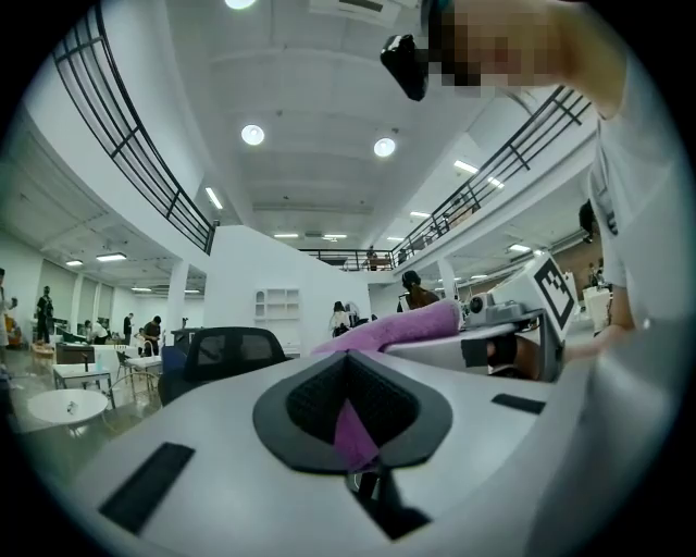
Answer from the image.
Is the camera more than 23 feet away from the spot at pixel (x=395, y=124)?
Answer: no
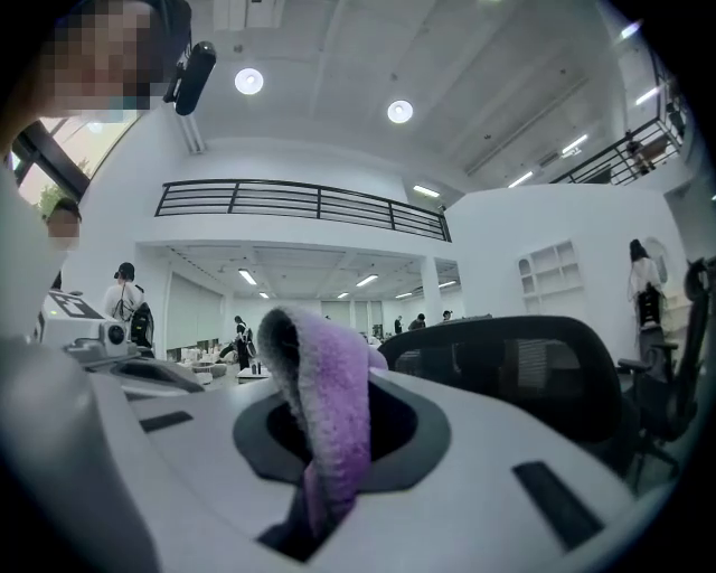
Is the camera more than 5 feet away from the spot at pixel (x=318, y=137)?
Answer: yes
